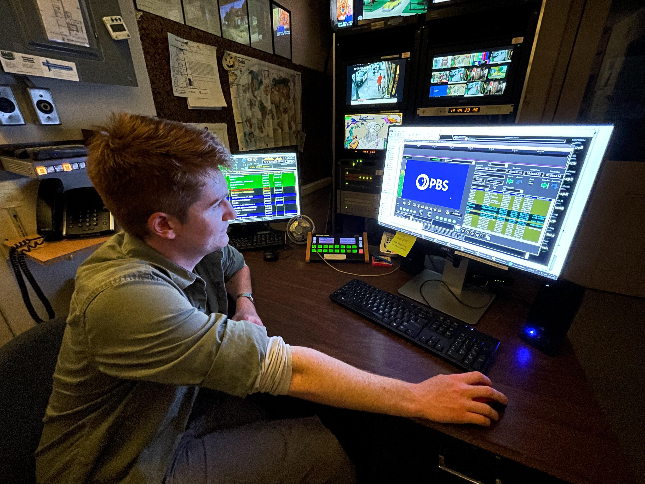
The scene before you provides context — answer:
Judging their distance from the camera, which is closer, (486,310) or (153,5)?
(486,310)

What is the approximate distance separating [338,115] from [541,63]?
1.62 metres

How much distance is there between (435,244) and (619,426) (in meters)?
1.35

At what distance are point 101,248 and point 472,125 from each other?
1.04 meters

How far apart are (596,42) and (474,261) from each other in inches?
88.3

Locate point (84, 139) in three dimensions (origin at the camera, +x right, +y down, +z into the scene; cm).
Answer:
(-89, -38, 103)

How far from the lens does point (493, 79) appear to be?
156 cm

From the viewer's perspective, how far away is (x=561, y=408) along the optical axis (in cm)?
59

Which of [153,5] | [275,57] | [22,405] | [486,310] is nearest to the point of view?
[22,405]

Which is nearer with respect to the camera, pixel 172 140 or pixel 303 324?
pixel 172 140

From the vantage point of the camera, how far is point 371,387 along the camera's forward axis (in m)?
0.61

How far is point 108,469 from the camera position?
0.61m

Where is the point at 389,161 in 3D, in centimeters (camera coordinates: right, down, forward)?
(24, -29, 102)

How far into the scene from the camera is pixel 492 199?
791mm

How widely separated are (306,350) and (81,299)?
1.54 feet

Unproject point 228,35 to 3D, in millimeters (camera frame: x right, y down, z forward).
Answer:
(-508, -1118, 1492)

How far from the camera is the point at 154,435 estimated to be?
63 centimetres

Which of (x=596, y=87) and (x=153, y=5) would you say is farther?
(x=596, y=87)

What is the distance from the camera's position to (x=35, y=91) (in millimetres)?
870

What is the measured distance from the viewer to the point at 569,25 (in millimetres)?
2022

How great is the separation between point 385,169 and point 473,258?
1.40 ft

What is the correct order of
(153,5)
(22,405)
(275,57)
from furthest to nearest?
(275,57)
(153,5)
(22,405)

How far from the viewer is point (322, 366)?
2.02 feet
